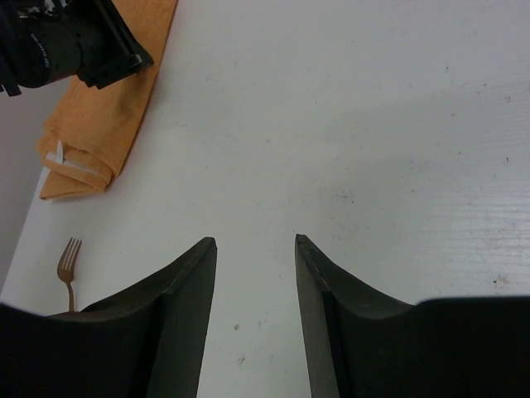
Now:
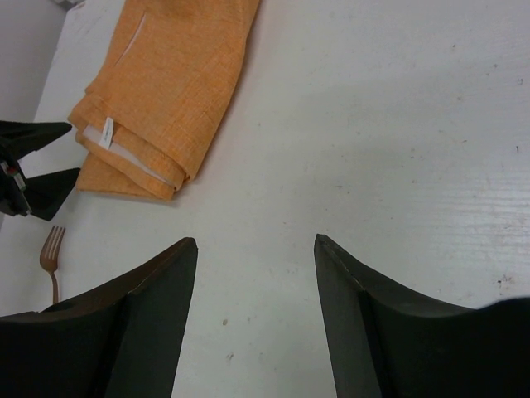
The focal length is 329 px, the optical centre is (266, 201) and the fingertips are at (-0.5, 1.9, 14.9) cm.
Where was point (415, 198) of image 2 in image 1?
[414, 205]
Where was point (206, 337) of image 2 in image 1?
[219, 342]
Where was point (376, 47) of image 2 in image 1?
[375, 69]
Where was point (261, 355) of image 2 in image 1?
[271, 358]
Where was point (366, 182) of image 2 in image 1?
[369, 191]
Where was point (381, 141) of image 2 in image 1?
[382, 154]
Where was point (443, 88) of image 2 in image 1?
[438, 105]
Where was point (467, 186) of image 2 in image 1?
[462, 194]
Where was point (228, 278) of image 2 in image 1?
[240, 284]
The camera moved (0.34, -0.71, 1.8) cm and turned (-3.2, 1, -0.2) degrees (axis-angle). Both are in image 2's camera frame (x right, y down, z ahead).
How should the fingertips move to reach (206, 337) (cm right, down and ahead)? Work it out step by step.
Match in image 1: (219, 342)
Lens distortion: small
Corrected for the turn = (219, 342) rotated by (3.2, -1, 0.2) degrees = (214, 321)
Shift in y = 321 - 337 = -16 px
Pixels from centre = 321 - 201 = 120 px
Depth = (focal length × move down - pixels from centre × move ahead) / shift = (329 × (-0.71) - 120 × 1.8) / (-16) = (-233.59 - 216) / (-16) = -449.59 / (-16) = 28.1 cm
Right of the camera = (x - centre x) × depth / focal length = (206 - 266) × 28.1 / 329 = -5.1 cm
Down from the camera = (y - centre y) × depth / focal length = (337 - 201) × 28.1 / 329 = 11.6 cm
From the fingertips = (right, down, depth) - fingertips = (-5.1, 11.6, 28.1) - (-0.5, 1.9, 14.9) = (-4.6, 9.7, 13.2) cm
Between the fingers? no
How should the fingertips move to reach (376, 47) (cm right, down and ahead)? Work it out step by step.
Match in image 1: (375, 69)
Lens distortion: small
Corrected for the turn = (375, 69) rotated by (3.2, -1, 0.2) degrees = (372, 48)
Shift in x = 372 - 376 = -4 px, too small to triangulate
Depth by eye ≈ 24.9 cm
Right of the camera ≈ 8.4 cm
Down from the camera ≈ -11.8 cm
From the fingertips = (right, down, depth) - fingertips = (8.4, -11.8, 24.9) - (-0.5, 1.9, 14.9) = (8.9, -13.7, 10.0) cm
Between the fingers? no
